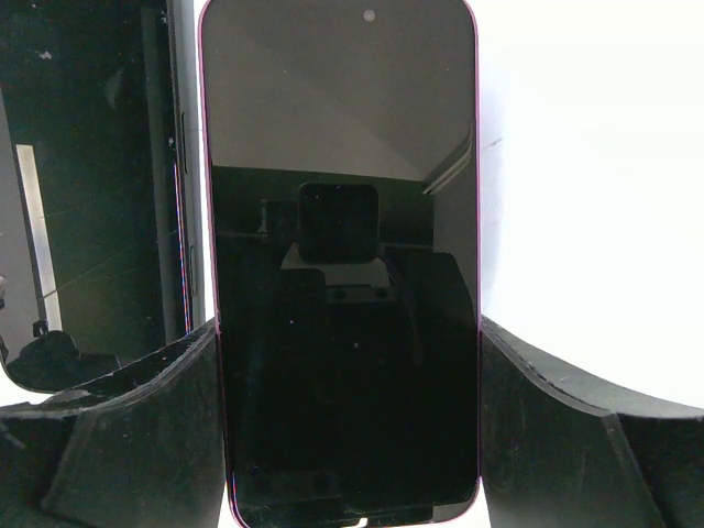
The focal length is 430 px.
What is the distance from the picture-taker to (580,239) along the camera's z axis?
143 millimetres

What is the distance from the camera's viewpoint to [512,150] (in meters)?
0.135

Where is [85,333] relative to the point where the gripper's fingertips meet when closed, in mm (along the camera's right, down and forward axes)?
(-95, 7, 1)

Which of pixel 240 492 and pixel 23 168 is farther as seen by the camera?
pixel 23 168

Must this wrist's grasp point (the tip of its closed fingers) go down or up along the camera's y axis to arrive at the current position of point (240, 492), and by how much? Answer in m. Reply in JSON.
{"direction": "down", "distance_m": 0.025}

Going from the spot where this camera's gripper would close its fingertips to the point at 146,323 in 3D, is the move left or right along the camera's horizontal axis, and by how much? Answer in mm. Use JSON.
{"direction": "left", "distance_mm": 72}

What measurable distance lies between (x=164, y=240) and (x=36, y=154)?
1.79 inches

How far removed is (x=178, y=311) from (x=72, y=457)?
11.3cm

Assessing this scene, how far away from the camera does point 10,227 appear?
13.8 cm

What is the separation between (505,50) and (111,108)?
118mm

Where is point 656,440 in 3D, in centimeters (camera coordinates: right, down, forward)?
(2.4, 1.4, 3.4)

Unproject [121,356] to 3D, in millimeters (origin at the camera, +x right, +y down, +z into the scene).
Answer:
(-84, 32, 153)

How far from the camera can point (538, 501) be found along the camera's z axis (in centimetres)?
5.7

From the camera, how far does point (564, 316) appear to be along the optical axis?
15.2cm

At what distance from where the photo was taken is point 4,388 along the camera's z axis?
0.162 meters

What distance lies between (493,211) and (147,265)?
0.378 feet

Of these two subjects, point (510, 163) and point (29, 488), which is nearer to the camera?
point (29, 488)

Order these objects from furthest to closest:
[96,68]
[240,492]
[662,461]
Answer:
[96,68], [240,492], [662,461]

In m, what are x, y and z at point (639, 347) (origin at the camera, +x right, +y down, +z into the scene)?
(0.103, 0.029, 0.155)

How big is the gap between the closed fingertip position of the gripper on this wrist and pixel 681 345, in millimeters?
120

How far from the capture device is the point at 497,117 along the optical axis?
0.433ft

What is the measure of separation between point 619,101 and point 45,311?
0.659 ft

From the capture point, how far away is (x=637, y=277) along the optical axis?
147mm

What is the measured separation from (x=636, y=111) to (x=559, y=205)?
3.5 cm

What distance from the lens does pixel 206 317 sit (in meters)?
0.147

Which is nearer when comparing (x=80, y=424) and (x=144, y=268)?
(x=80, y=424)

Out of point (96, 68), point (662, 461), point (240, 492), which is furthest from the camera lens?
point (96, 68)
